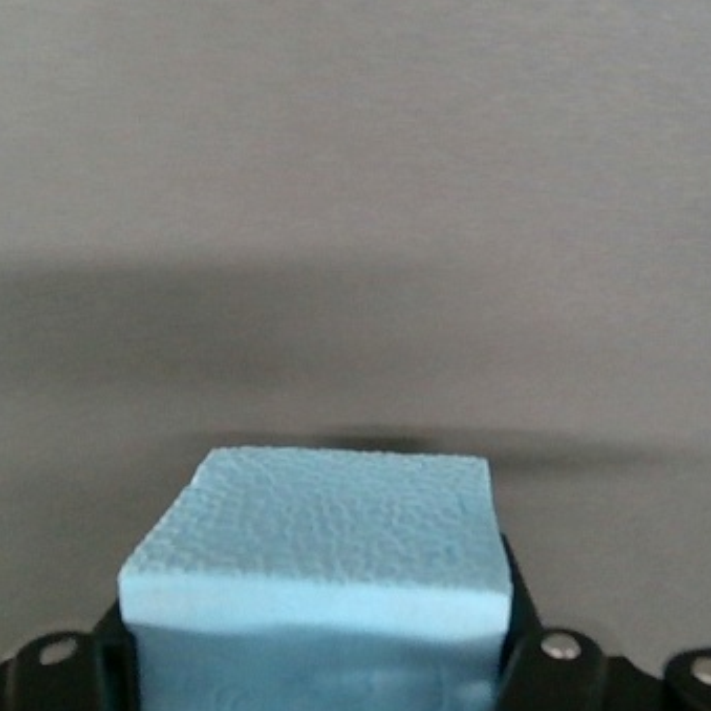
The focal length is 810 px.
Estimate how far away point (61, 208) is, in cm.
19.4
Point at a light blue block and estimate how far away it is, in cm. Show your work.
Location: (315, 598)
Edge pixels: (128, 623), (506, 623)
Size in pixels = 506 - 128 = 378 px
Real size ≈ 5.7 cm
Distance = focal length · real size / size in pixels = 810 · 5.7 / 378 = 12.2 cm
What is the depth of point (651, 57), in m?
0.183
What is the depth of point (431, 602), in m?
0.120
